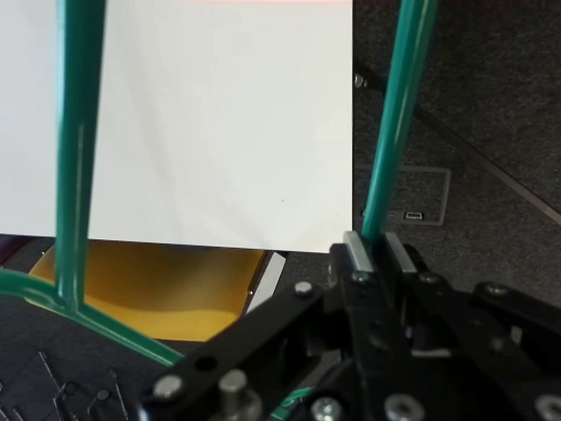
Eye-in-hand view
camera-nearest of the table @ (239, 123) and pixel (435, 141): the table @ (239, 123)
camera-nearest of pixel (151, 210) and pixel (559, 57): pixel (151, 210)
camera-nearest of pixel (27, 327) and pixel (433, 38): pixel (433, 38)
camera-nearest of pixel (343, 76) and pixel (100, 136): pixel (343, 76)
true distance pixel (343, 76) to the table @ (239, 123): 0.16 m
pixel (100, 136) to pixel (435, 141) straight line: 0.99 m
